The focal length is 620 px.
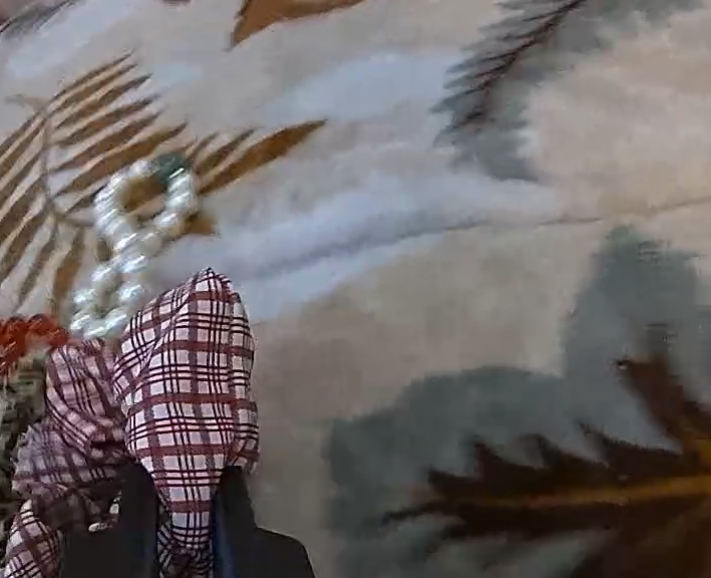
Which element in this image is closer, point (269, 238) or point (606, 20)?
point (269, 238)

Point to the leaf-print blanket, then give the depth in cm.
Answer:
[638, 113], 18.1 cm

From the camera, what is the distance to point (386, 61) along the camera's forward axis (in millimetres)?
221

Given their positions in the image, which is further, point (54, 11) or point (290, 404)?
point (54, 11)

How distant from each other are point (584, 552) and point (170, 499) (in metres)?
0.086

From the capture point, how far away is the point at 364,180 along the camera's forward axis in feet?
0.611

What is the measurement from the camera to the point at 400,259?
0.167 metres

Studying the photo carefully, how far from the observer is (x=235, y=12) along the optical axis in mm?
272

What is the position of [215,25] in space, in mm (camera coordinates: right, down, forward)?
(-60, -126, 270)

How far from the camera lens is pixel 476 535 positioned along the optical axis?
0.400 feet

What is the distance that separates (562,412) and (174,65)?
8.56 inches

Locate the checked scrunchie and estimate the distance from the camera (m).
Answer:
(187,394), 0.114 m

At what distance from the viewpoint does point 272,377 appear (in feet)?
0.508

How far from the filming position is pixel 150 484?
104mm

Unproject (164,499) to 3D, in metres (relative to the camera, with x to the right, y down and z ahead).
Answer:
(-0.033, 0.038, 0.103)

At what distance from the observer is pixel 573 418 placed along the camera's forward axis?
5.27 inches

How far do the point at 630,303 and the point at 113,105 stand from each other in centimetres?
22.2

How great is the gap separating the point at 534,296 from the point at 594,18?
13.3 centimetres

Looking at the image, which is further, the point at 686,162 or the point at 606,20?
the point at 606,20
